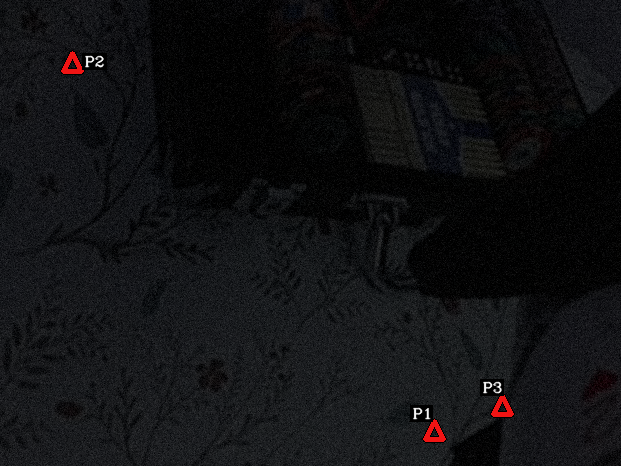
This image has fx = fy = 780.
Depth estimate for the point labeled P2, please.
35 cm
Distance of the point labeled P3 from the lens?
38 cm
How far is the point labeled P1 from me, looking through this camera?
35 cm
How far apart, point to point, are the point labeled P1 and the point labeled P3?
5 cm
